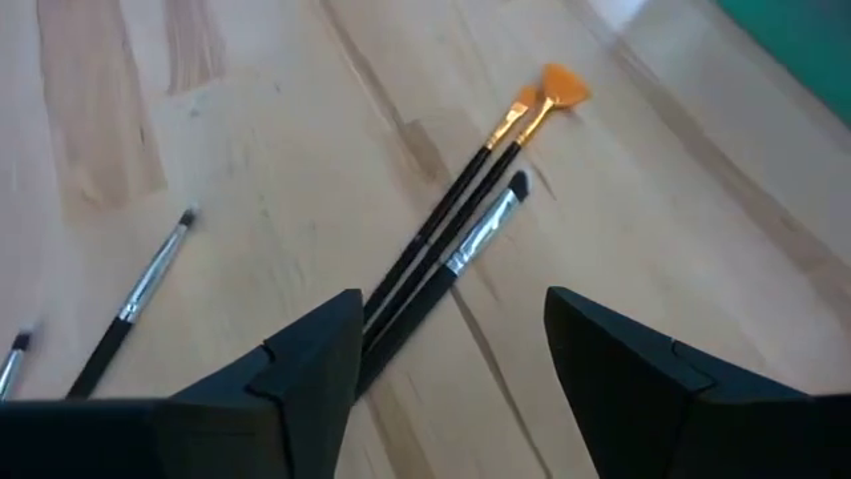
(1) How far to the side of the end effector does the thin dark-handled paintbrush seen at (388, 343) lie? Answer in a sentence.
Solution: For the fingers to line up with the thin dark-handled paintbrush seen at (388, 343), the hand should shift 0.022 m to the left.
(2) Per the end effector's camera, does it need to go up or down to point at the thin dark-handled paintbrush seen at (388, 343)? Answer in a sentence.
Solution: To point right at the thin dark-handled paintbrush seen at (388, 343), the image-frame shift for the gripper is down.
(3) Compute the depth of the thin dark-handled paintbrush seen at (388, 343) in camera coordinates. Answer in a sentence.
Solution: The thin dark-handled paintbrush seen at (388, 343) lies at roughly 0.152 m from the camera.
